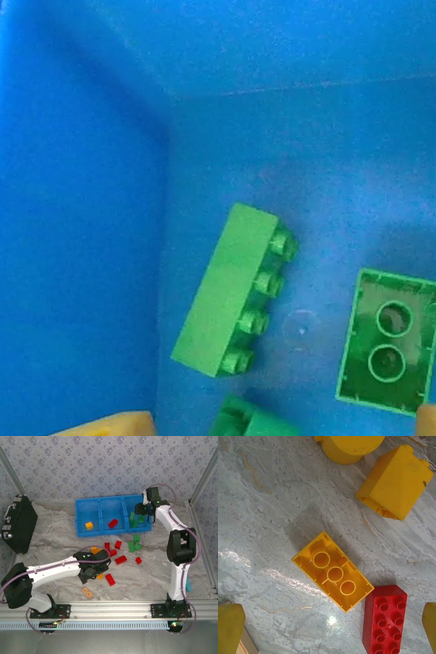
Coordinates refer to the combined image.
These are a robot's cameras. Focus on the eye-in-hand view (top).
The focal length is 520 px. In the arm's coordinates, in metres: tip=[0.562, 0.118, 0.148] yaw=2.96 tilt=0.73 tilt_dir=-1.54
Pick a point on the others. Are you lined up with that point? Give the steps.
Others: at (239, 292)
Where the gripper would land, going straight down: (342, 404)
Error right in the picture ≈ -0.032 m
Error up in the picture ≈ 0.042 m
Picture right, in the arm's axes = (cos(yaw), sin(yaw)) = (cos(2.96), sin(2.96)) = (-0.984, 0.181)
Picture up, in the arm's axes = (-sin(yaw), cos(yaw)) = (-0.181, -0.984)
Move = error right × picture right + error up × picture up = -0.032 × (-0.984, 0.181) + 0.042 × (-0.181, -0.984) = (0.024, -0.047) m
Goal = tip + move = (0.562, 0.118) + (0.024, -0.047) = (0.586, 0.071) m
Distance to move = √(0.024² + (-0.047)²) = 0.053 m
Lined up (within 0.02 m)? 0.053 ≥ 0.02, so no
